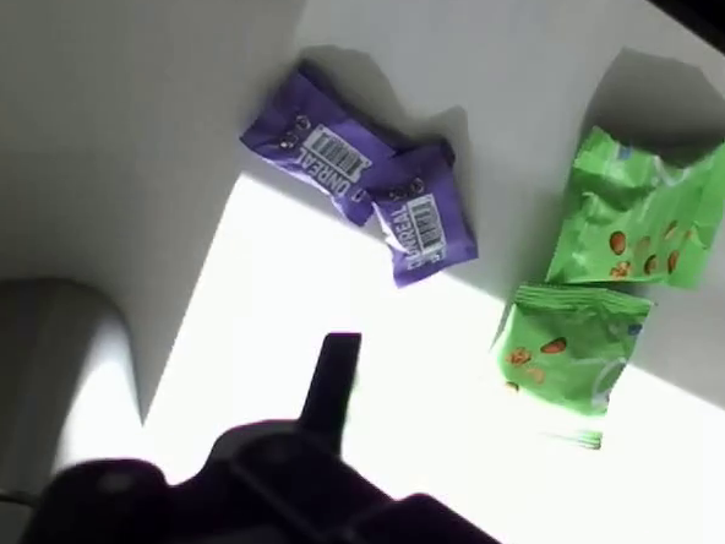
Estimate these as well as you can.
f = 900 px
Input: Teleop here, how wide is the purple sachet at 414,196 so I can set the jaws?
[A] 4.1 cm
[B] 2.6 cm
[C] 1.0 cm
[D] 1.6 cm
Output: [A]
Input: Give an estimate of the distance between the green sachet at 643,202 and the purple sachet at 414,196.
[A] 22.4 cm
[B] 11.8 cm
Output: [B]
